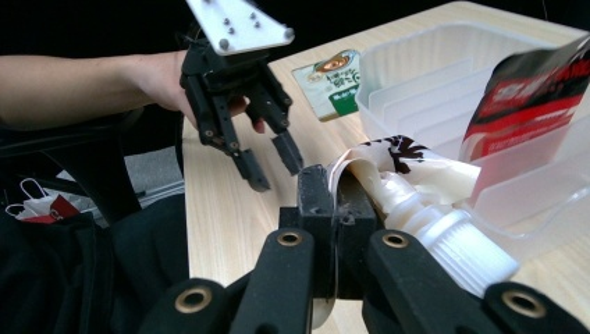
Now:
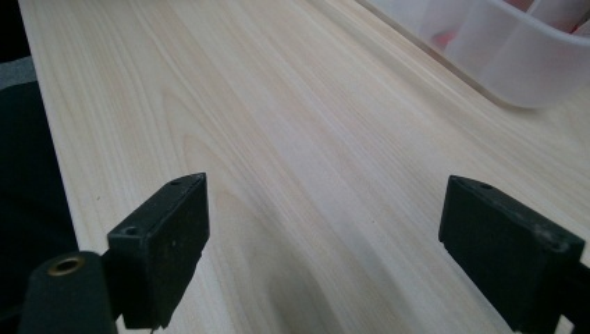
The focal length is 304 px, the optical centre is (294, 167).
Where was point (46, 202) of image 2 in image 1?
[173, 273]
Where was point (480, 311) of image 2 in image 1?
out of view
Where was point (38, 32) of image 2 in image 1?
[189, 165]
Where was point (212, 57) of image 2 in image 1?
[284, 193]
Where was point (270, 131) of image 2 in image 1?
hidden
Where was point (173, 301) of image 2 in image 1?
on the gripper
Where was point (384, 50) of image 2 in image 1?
hidden
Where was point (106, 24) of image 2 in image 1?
[226, 162]
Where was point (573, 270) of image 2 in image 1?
on the gripper
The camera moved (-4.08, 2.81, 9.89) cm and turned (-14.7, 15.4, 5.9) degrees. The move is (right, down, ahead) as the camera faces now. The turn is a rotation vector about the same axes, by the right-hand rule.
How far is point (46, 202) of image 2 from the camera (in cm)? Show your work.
Same point in image 1: (173, 273)
Lens distortion: small
Without the rotation = (173, 273) rotated by (14.7, -15.4, -5.9) degrees = (86, 217)
Disparity in x = 86 - 46 = 40 px
Pixels from centre = 86 - 294 = -208 px
Depth = (focal length * move right - pixels from centre * move ahead) / disparity = (304 * (-4.08) - (-208) * 9.89) / 40 = (-1240.32 - (-2057.12)) / 40 = 816.8 / 40 = 20.4 cm
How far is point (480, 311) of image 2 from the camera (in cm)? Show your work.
Same point in image 1: out of view, so can't triangulate
Estimated depth: about 12.0 cm
